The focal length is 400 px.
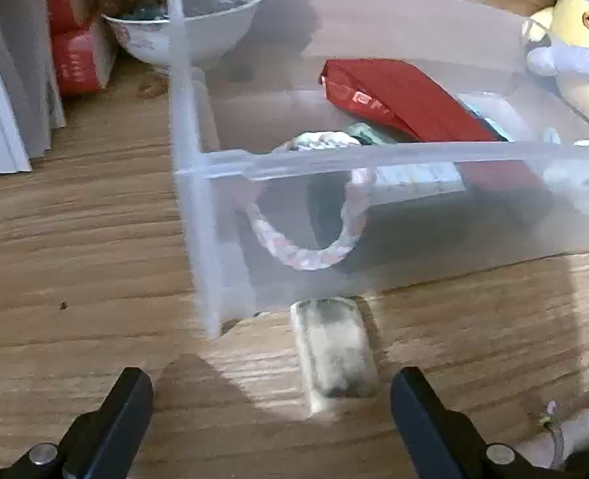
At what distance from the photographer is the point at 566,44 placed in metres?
0.258

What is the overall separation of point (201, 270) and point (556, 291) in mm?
170

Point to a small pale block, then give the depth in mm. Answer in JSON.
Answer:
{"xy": [335, 355], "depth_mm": 130}

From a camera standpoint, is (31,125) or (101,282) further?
(31,125)

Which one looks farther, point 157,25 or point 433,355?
point 157,25

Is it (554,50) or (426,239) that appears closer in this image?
(426,239)

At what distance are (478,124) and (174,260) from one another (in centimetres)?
16.7

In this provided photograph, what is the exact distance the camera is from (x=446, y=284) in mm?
165

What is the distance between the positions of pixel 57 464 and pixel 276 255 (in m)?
0.079

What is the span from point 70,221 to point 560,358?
23.4 cm

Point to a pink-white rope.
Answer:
[306, 254]

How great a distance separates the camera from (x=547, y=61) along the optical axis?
0.765ft

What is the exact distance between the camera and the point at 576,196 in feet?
0.438

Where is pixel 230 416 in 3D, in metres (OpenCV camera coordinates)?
(-0.021, 0.058, 0.121)

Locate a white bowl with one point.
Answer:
[189, 26]

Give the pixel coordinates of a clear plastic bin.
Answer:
(403, 156)

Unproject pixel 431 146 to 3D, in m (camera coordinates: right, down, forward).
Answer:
(0.034, -0.024, 0.095)

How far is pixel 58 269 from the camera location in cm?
15.0

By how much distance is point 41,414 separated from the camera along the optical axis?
111mm

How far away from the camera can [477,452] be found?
7.3 centimetres

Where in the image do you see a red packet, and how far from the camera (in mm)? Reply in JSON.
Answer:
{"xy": [403, 101], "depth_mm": 191}

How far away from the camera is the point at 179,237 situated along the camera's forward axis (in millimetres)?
167
